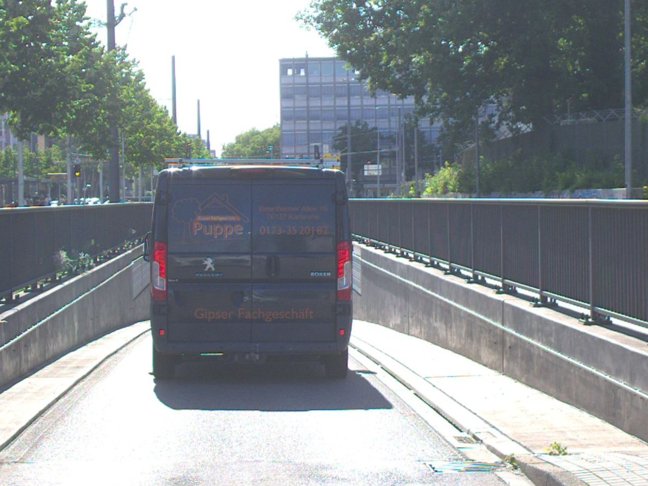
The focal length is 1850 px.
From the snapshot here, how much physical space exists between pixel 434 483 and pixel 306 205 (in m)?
7.18

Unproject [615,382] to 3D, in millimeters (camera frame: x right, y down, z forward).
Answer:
(2132, 1012, 13571)

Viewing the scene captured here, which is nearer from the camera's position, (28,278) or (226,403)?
(226,403)

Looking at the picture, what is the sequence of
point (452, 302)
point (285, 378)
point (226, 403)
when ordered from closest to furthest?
point (226, 403) → point (285, 378) → point (452, 302)

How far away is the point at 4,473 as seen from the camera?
11.3 metres

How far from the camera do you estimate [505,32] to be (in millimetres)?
69727

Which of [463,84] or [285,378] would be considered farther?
[463,84]

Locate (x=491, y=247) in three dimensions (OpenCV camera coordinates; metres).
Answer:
(2.02, 0.06, 22.36)

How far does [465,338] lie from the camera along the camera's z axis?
2351 cm

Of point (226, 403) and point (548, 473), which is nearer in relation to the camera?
point (548, 473)

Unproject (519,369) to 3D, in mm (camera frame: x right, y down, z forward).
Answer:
(1970, 1264, 18666)

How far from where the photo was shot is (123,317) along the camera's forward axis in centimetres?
3119

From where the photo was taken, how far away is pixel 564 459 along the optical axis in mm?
11697

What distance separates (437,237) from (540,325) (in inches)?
466

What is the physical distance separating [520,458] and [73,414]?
474 centimetres

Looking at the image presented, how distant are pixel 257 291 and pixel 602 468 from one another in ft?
24.1

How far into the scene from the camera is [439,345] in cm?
2546

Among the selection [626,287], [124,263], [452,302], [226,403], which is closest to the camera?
[626,287]

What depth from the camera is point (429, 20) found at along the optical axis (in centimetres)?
7330

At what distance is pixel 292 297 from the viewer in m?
17.8

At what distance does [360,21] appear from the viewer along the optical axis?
79799mm

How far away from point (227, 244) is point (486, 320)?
14.6ft

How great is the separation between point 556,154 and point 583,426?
56.4 m
